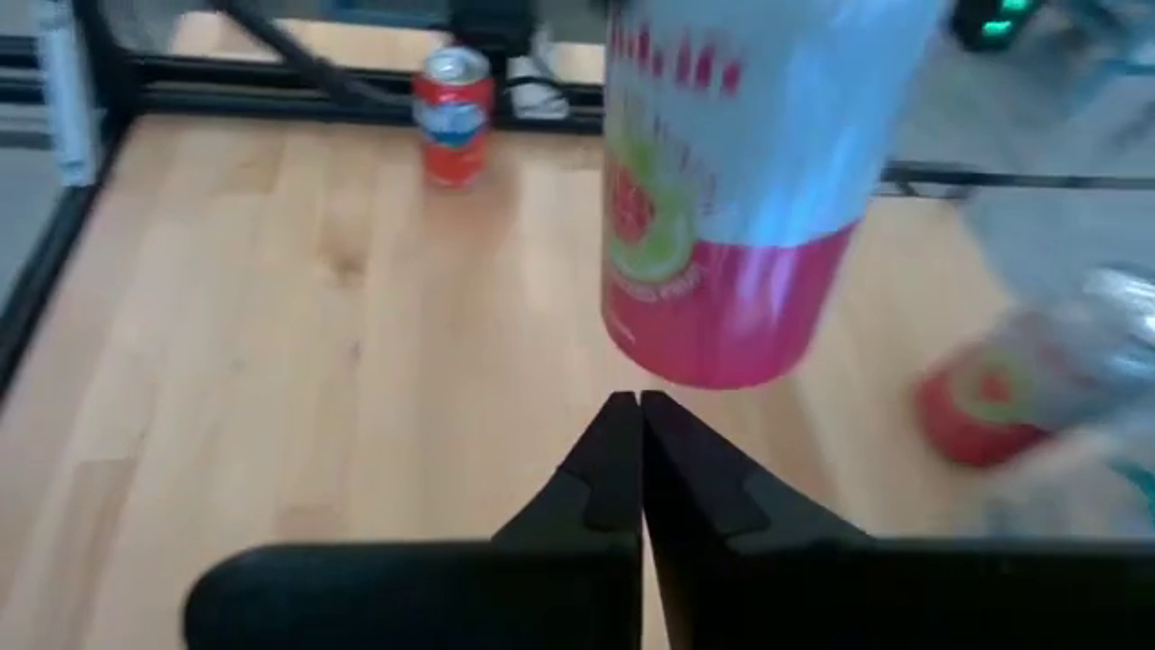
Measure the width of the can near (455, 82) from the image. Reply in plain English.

About 7 centimeters.

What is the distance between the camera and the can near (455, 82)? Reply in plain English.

Estimated at 50 centimeters.

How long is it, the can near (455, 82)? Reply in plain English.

That's around 13 centimeters.

